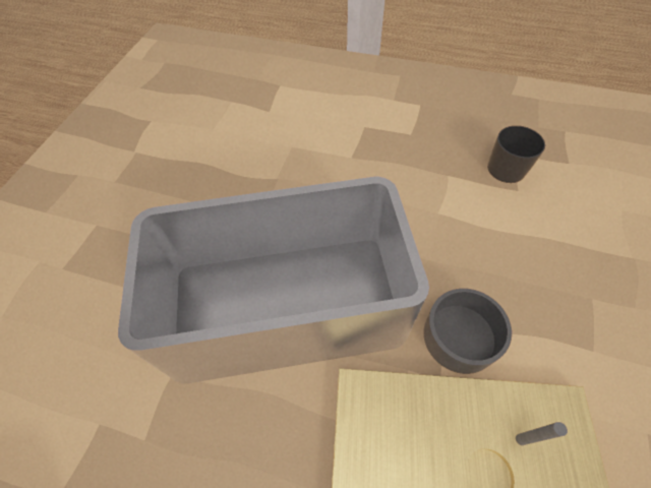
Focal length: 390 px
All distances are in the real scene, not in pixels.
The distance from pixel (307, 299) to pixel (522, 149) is 23 centimeters.
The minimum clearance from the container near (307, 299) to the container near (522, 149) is 12 centimeters.
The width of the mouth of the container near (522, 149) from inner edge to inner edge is 4 centimeters.
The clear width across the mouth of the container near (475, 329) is 4 centimeters.
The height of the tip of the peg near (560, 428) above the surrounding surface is 5 centimeters.
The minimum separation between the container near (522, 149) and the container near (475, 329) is 12 centimeters.
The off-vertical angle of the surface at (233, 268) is 90 deg.
